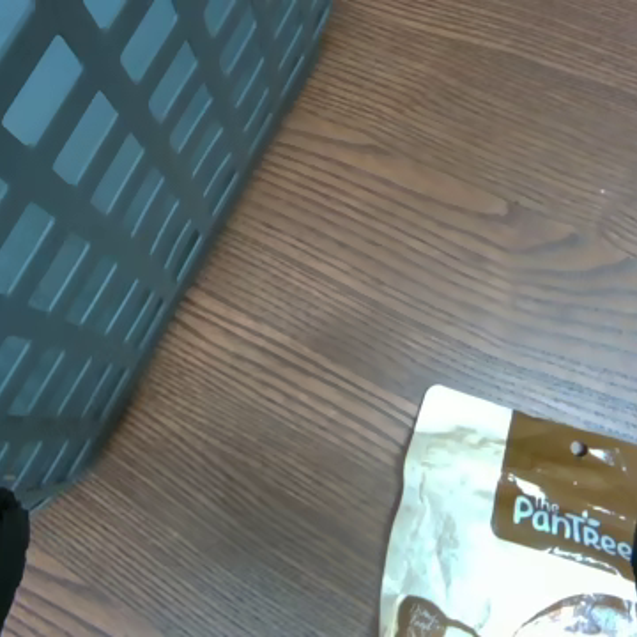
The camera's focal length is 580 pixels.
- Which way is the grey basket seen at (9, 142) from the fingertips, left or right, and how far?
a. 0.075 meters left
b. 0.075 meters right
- a. 0.075 meters left
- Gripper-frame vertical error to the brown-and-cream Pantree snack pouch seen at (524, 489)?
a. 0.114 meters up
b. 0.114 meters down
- b. 0.114 meters down
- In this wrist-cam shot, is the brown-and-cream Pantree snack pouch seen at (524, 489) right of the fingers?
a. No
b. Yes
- b. Yes
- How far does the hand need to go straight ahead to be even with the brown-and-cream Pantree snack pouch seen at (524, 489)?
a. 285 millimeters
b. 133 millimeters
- b. 133 millimeters
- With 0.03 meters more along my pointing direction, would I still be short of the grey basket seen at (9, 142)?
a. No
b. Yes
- b. Yes
